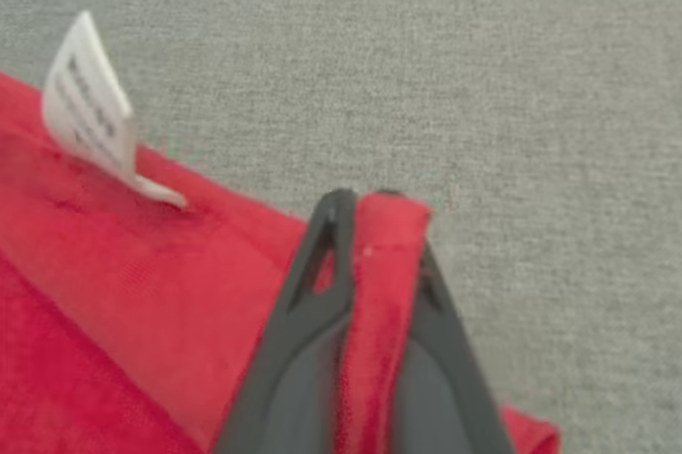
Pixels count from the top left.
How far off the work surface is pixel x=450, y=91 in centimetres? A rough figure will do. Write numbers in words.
Zero centimetres
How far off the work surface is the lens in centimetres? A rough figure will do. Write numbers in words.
Twelve centimetres
